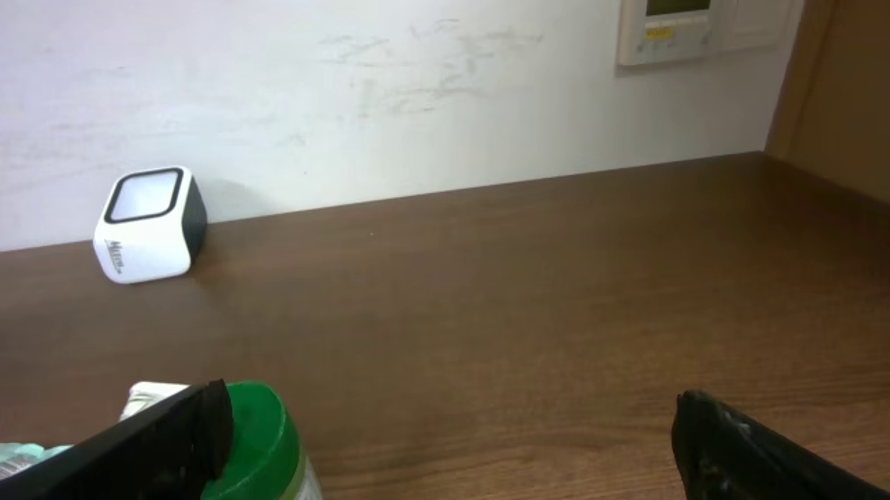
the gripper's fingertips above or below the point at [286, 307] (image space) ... below
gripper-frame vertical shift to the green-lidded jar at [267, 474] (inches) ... 3.2 down
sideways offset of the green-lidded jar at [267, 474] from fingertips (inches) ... 2.7 left
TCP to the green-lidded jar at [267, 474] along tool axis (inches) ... 2.0
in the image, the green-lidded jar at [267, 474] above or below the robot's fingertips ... below
